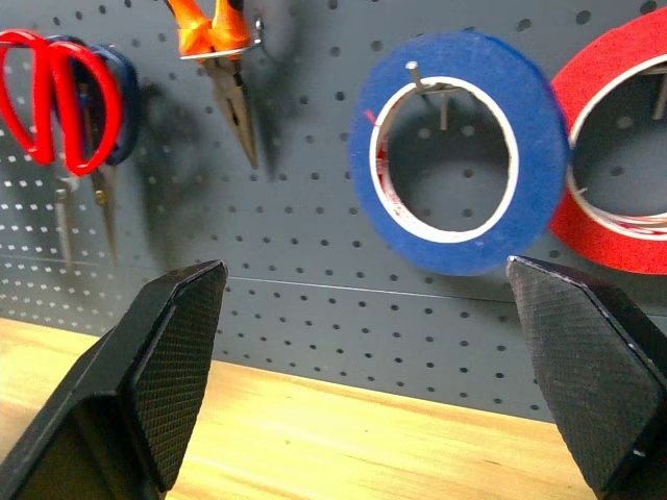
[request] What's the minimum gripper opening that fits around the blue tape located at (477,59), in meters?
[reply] Around 0.101 meters across.
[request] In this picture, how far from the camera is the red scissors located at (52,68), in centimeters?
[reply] The camera is 24.1 centimeters from the red scissors located at (52,68).
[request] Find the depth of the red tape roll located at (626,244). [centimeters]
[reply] About 18.8 centimeters from the camera.
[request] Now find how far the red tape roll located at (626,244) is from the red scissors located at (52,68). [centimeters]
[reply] Straight line: 32.3 centimeters.
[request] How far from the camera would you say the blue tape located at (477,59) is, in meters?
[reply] Estimated at 0.166 meters.
